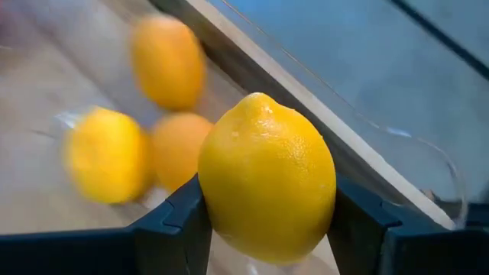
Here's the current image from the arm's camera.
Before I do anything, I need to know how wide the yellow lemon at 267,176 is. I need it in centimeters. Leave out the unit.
5.2

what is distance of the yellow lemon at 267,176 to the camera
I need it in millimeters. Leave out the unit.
77

